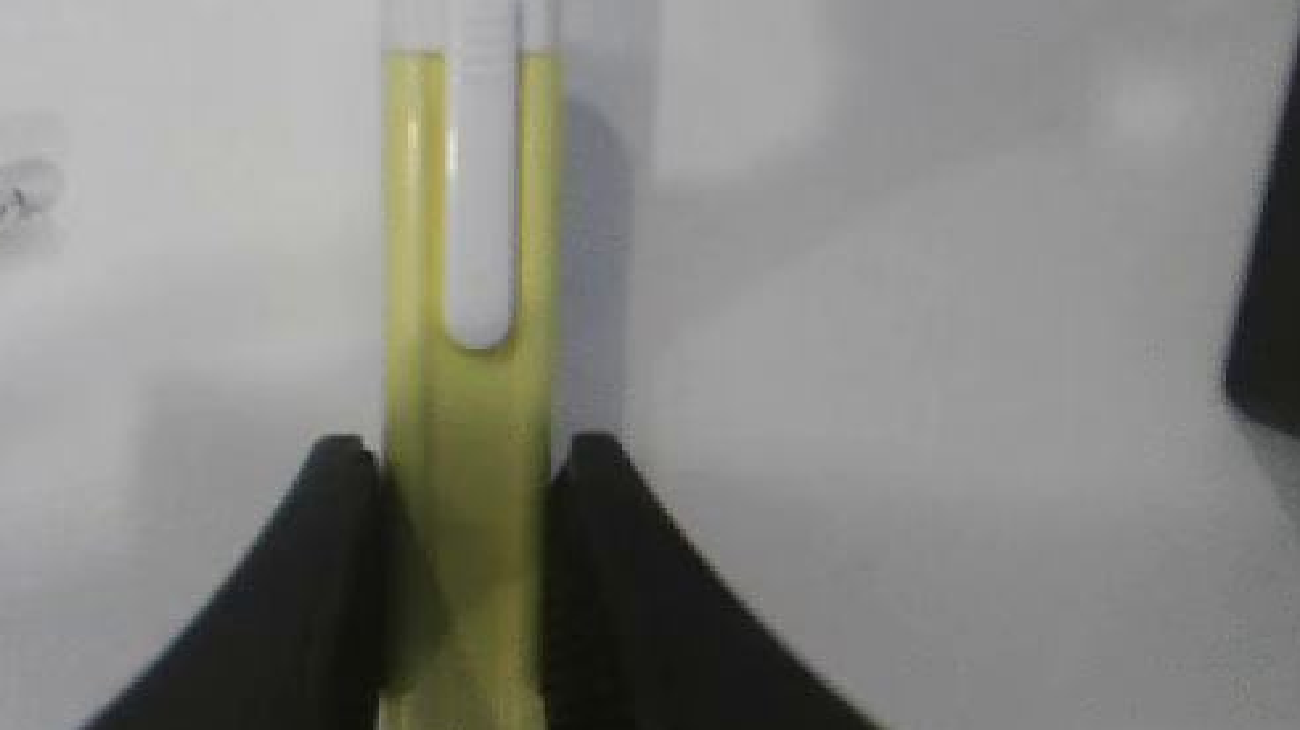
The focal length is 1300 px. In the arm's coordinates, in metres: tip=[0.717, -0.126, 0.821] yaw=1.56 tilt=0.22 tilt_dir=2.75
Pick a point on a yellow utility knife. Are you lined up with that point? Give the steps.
Yellow utility knife: pixel (467, 495)
Spot straight below the gripper: (458, 477)
Gap right in the picture ≈ -0.001 m
Gap up in the picture ≈ 0.003 m
Picture right, in the arm's axes = (cos(yaw), sin(yaw)) = (cos(1.56), sin(1.56)) = (0.011, 1.000)
Picture up, in the arm's axes = (-sin(yaw), cos(yaw)) = (-1.000, 0.011)
Move = gap right × picture right + gap up × picture up = -0.001 × (0.011, 1.000) + 0.003 × (-1.000, 0.011) = (-0.003, -0.001) m
New position = tip + move = (0.717, -0.126) + (-0.003, -0.001) = (0.714, -0.127) m
Length of the move = √((-0.003)² + (-0.001)²) = 0.003 m
Lined up (within 0.02 m)? 0.003 < 0.02, so yes
